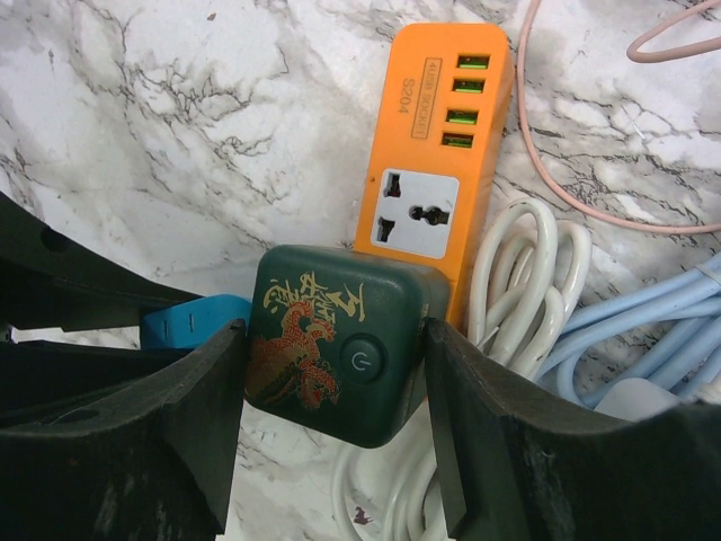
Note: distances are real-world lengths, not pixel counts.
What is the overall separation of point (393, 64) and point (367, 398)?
13.7 centimetres

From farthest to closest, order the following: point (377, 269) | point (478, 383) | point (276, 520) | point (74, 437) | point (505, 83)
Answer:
point (276, 520) → point (505, 83) → point (377, 269) → point (478, 383) → point (74, 437)

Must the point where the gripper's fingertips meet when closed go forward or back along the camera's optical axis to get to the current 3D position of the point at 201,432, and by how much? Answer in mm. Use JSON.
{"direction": "back", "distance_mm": 49}

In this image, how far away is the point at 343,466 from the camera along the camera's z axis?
0.236 m

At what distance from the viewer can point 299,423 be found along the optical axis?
0.465 ft

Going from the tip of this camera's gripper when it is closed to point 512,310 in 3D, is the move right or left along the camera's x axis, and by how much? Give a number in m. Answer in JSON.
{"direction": "right", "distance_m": 0.068}

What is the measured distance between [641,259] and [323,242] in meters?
0.150

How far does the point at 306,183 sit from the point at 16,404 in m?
0.157

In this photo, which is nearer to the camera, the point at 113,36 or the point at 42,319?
the point at 42,319

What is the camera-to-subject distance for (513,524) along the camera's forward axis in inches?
2.98

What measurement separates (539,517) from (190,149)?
0.813ft

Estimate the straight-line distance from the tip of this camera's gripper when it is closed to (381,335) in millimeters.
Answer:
23

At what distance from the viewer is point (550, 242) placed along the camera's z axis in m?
0.167

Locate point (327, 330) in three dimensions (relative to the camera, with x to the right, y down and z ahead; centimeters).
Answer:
(-1.1, 1.7, 13.5)

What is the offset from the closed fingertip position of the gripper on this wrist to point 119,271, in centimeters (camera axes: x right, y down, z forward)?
(-8.0, -2.0, 0.4)

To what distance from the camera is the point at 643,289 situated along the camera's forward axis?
0.588 feet

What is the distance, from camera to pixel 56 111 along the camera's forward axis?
0.275m

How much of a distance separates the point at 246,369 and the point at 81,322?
0.072m

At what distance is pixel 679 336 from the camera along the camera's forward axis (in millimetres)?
183

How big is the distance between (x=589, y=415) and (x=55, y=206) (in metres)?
0.320

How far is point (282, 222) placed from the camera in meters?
0.239

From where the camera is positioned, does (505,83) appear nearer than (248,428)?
Yes

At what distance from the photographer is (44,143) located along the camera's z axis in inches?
10.97

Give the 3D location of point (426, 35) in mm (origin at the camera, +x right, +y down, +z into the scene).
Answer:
(26, -98, 181)

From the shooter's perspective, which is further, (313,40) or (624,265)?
(313,40)

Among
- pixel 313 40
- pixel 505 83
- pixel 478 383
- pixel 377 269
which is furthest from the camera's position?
pixel 313 40

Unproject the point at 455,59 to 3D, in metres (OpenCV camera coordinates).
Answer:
(0.037, -0.087, 0.178)
